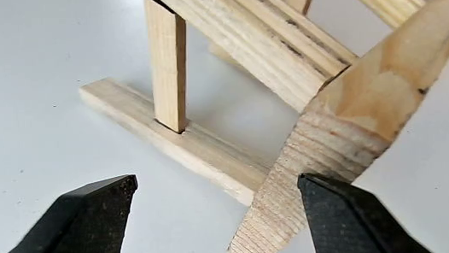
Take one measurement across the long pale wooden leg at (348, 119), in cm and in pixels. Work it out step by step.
Physical size ≈ 2.9 cm
Edges: (320, 91), (381, 152)
Size in the image = √((381 - 320)² + (152 - 91)²) = 86 px
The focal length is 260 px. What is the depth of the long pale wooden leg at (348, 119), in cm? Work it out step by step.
Depth = focal length · physical size / size in the image = 260 · 2.9 / 86 = 8.8 cm
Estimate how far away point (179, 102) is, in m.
0.22
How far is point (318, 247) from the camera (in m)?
0.08
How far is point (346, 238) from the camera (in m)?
0.07
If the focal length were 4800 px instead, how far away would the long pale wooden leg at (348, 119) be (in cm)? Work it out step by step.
Depth = focal length · physical size / size in the image = 4800 · 2.9 / 86 = 161.9 cm
